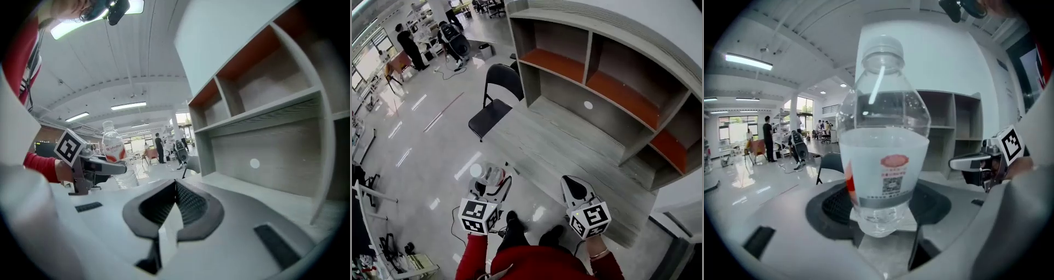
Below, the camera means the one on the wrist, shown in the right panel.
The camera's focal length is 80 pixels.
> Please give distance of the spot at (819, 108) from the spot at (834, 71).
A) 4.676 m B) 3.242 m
A)
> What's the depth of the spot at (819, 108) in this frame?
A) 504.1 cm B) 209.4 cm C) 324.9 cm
A)
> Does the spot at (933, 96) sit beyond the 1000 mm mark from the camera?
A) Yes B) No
B)
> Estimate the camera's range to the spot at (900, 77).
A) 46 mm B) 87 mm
A)
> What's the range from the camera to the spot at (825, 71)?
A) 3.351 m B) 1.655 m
B)
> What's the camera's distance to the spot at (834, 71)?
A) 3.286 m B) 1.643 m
B)
